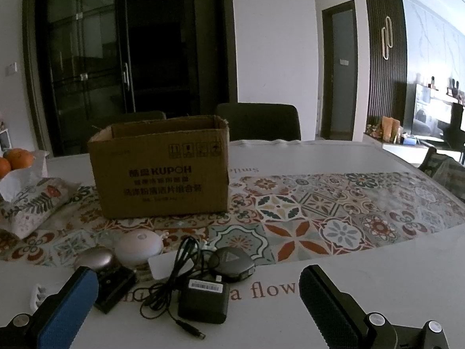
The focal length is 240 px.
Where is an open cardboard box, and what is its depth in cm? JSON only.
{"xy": [160, 170], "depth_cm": 38.4}
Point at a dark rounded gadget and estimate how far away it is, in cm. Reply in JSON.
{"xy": [230, 262], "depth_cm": 29.1}
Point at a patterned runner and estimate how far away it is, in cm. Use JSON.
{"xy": [333, 214], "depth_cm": 40.4}
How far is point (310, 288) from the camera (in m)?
0.092
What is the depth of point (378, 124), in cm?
210.2
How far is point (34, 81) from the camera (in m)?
1.401
